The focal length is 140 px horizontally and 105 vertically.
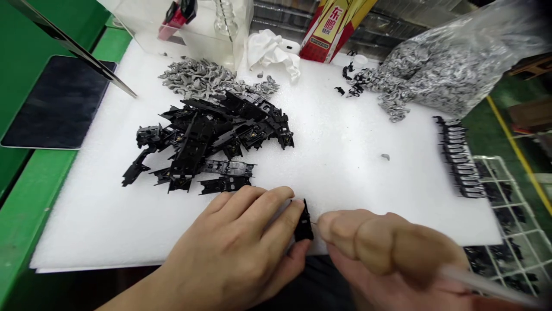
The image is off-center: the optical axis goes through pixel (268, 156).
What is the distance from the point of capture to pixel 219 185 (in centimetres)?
15.2

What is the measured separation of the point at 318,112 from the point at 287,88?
0.230ft

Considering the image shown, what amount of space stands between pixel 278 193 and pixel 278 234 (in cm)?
4.2

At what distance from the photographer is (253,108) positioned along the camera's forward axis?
0.160m

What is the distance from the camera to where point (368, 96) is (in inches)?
9.57

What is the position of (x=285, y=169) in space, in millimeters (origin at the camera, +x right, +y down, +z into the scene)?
(23, 23, 183)

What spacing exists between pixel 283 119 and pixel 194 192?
6.23 inches

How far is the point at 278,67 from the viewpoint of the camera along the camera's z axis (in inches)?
8.72

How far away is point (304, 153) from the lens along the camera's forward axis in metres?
0.193

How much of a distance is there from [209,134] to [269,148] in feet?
0.262

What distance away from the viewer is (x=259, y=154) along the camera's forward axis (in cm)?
18.2

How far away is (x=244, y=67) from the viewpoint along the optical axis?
0.213m

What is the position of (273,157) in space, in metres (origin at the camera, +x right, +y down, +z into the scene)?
(0.008, 0.002, 0.184)

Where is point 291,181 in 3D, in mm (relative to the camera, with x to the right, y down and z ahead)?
(31, 44, 179)

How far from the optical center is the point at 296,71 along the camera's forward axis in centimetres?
20.9

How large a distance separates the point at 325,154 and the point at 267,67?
20.6 cm

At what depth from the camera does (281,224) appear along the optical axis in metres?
0.124

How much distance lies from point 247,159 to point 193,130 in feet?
0.249
